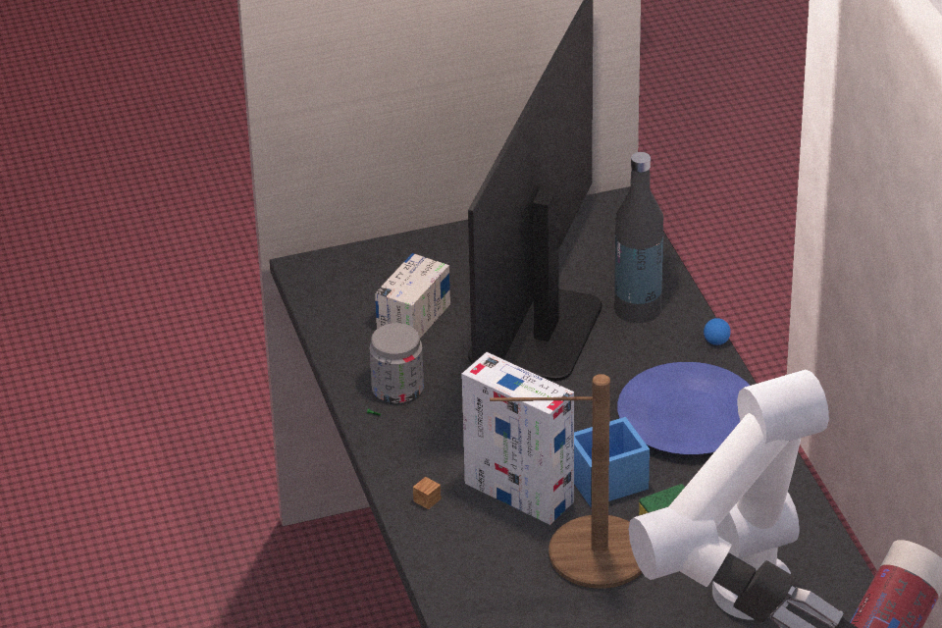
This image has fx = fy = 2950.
1. What's the straight distance from point (73, 10) over to the plate at (683, 406)?
A. 4.7 ft
B. 8.4 ft
C. 2.7 ft
D. 1.5 ft
B
2. Tell me the distance between the camera and the plate at (683, 406).
A. 29.3 ft
B. 15.1 ft
B
3. What's the depth of the bin at (621, 461) in this frame?
A. 14.4 ft
B. 7.9 ft
A
4. Please determine how far apart the bottle at (639, 248) and the monitor at (536, 221) are.
A. 0.6 ft
B. 0.4 ft
C. 1.1 ft
A
5. Which is closer to the camera if you compare point (878, 584) and point (562, 215)?
A. point (878, 584)
B. point (562, 215)
A
